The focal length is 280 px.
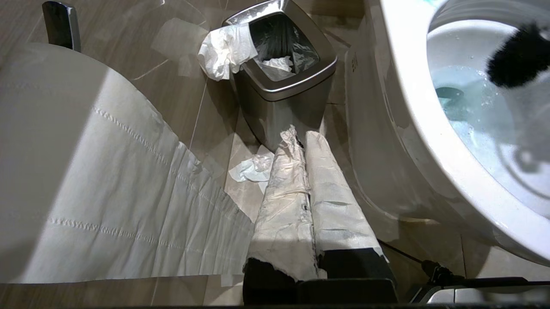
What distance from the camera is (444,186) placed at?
12.64 inches

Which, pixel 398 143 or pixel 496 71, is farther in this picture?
pixel 496 71

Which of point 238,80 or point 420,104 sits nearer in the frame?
point 420,104

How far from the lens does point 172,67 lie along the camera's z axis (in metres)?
0.40

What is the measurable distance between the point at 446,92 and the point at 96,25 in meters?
0.60

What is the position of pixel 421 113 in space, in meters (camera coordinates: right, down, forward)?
(0.181, -0.055, 0.347)

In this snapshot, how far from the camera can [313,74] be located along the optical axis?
1.714ft

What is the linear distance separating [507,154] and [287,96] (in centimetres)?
40.3

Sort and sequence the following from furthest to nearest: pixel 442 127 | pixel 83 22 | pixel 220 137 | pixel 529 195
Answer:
pixel 220 137
pixel 529 195
pixel 442 127
pixel 83 22

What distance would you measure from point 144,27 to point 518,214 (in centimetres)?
45.5

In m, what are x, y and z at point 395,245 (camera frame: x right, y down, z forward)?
(0.319, 0.235, 0.748)

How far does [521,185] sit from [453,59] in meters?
0.25

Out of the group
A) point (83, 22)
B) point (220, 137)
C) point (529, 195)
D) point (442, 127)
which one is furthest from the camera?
point (220, 137)

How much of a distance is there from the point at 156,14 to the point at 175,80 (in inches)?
3.73

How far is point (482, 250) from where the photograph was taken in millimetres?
733

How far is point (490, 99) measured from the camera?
53.8 cm

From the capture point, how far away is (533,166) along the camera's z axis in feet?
1.52

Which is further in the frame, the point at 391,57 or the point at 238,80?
the point at 238,80

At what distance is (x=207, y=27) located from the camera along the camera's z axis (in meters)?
0.51

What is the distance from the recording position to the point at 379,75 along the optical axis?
1.368ft

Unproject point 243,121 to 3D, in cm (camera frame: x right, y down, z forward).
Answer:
(-9.4, -10.8, 83.3)

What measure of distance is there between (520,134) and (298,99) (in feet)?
1.30

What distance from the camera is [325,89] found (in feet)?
1.90
